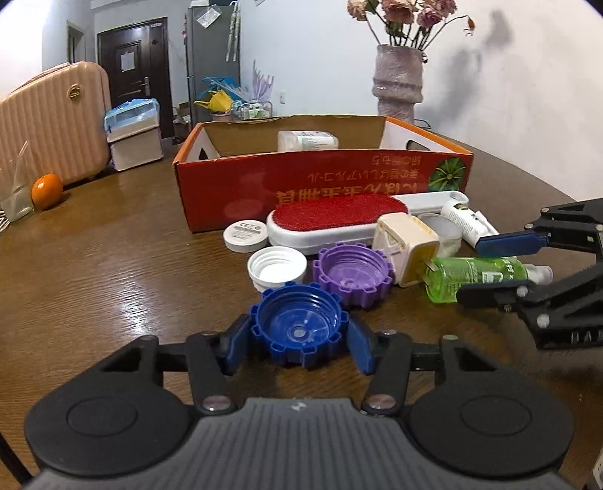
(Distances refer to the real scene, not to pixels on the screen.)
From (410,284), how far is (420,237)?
0.04m

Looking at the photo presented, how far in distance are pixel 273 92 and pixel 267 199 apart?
6.461 feet

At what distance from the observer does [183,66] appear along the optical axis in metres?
3.45

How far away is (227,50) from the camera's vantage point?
2.31 m

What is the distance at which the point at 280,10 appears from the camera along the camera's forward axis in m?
1.40

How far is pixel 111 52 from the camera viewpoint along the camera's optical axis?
2744 mm

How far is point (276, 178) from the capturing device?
0.25 metres

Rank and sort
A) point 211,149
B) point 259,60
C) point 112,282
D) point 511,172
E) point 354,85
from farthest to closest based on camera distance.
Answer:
point 259,60 > point 354,85 > point 511,172 > point 211,149 > point 112,282

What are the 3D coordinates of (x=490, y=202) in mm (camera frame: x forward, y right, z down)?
(338, 274, -71)

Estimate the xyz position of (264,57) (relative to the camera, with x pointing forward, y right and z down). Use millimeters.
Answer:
(1855, -294, -1552)

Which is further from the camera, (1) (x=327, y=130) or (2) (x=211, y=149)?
(1) (x=327, y=130)

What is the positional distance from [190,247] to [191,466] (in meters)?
0.22

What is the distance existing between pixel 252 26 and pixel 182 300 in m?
2.67

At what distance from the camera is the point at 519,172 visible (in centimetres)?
49.5

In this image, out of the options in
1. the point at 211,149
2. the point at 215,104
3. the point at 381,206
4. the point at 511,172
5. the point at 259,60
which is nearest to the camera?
the point at 381,206

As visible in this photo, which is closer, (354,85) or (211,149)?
(211,149)

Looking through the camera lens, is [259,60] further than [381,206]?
Yes

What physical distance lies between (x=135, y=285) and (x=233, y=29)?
3.11 metres

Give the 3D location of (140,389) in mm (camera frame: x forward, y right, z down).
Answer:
(57, -41, 35)

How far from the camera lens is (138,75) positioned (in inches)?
126.07

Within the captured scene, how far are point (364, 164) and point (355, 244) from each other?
86 millimetres

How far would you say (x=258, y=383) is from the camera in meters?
0.14

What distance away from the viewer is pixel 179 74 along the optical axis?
137.60 inches
